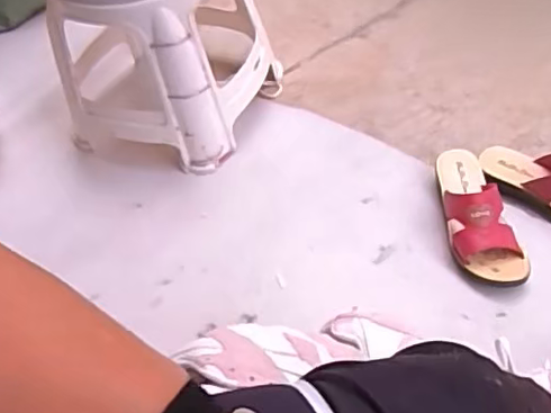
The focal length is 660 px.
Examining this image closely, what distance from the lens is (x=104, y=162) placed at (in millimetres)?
1120

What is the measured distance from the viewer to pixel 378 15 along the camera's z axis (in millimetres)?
1279

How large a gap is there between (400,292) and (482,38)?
577mm

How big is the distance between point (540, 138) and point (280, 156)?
1.351 ft

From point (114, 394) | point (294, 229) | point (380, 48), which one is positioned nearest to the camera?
point (114, 394)

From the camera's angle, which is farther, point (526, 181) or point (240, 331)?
point (526, 181)

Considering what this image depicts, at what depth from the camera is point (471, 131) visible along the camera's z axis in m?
1.047

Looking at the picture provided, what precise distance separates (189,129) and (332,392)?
694 mm

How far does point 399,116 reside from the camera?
3.540 ft

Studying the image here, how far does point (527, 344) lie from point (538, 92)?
1.516 feet

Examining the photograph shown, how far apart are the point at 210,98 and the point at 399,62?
14.74 inches

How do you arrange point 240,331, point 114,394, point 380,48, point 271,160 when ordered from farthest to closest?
point 380,48 > point 271,160 > point 240,331 > point 114,394

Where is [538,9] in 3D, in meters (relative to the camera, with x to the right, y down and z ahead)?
(0.516, -0.387, 1.249)

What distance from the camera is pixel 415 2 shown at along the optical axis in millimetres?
1291

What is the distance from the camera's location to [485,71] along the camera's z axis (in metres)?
1.121

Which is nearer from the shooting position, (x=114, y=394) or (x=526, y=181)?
(x=114, y=394)

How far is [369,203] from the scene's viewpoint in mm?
964

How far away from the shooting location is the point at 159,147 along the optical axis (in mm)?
1055

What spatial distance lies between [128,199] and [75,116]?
16.9 centimetres

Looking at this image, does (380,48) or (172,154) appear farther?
(380,48)

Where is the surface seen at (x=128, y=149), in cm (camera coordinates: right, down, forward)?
(-23.3, -9.2, 107.6)

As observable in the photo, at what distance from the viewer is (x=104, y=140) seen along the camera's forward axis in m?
1.093

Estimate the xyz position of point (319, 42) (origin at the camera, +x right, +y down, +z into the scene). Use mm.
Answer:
(85, -315, 1252)
